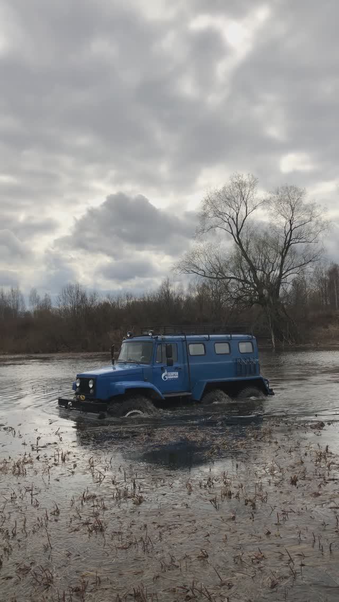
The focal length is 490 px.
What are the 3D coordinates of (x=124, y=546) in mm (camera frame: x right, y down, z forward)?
(-475, 2577, 5129)

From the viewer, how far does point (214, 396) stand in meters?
14.2

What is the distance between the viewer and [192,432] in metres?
11.0

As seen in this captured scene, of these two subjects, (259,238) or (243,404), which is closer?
(243,404)

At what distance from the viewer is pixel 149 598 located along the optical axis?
416 centimetres

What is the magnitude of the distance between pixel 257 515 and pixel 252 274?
43.6m

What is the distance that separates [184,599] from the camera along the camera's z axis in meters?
4.13

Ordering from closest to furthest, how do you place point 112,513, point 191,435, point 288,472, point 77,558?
point 77,558, point 112,513, point 288,472, point 191,435

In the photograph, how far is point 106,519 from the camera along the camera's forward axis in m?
5.88

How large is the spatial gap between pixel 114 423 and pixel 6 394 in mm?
8979

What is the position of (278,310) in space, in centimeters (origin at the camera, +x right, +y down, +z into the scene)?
(1053, 90, 4725)

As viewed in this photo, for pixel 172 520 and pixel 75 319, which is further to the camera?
pixel 75 319

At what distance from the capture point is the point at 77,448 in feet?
32.3

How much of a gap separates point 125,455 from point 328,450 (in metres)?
3.76

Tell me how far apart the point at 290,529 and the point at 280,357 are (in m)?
31.1

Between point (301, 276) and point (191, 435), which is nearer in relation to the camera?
point (191, 435)

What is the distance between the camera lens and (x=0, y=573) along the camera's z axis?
184 inches

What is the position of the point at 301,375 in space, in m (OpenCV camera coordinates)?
(6.48, 3.67, 23.95)

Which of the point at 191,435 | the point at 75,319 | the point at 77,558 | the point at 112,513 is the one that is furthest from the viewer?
the point at 75,319

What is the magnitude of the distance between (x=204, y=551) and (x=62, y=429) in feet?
25.6

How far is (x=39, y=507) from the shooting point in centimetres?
641

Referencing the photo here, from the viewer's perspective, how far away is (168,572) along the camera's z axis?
4.57m

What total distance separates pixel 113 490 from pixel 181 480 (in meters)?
1.08
